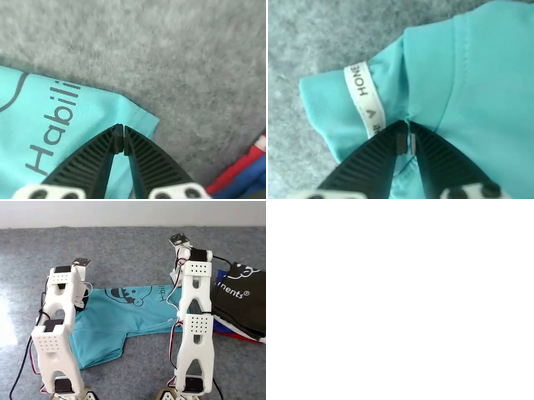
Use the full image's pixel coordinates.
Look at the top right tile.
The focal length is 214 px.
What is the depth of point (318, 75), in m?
0.096
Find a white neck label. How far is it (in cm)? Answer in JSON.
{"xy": [366, 97], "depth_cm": 9.8}
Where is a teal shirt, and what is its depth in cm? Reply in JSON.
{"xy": [492, 70], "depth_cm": 9.9}
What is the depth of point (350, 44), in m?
0.099
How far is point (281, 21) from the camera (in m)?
0.093
